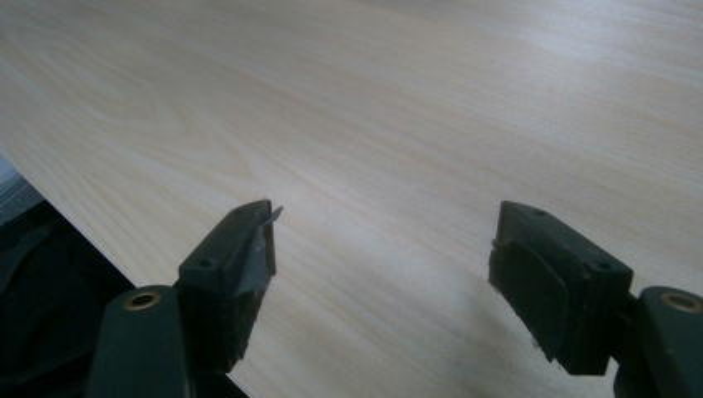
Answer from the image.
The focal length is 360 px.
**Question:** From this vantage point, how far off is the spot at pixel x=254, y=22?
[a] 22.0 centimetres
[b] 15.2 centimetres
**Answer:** [a] 22.0 centimetres

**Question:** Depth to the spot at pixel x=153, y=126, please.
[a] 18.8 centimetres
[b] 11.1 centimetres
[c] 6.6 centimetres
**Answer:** [a] 18.8 centimetres

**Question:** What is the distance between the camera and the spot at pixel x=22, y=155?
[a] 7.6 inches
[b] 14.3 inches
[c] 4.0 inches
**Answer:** [a] 7.6 inches

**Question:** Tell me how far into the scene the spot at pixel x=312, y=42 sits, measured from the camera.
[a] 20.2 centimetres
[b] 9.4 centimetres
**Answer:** [a] 20.2 centimetres

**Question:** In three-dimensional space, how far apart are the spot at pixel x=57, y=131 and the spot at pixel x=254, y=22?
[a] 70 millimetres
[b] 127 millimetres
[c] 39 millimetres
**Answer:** [b] 127 millimetres

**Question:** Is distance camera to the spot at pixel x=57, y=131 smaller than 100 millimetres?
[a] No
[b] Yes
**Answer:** [a] No

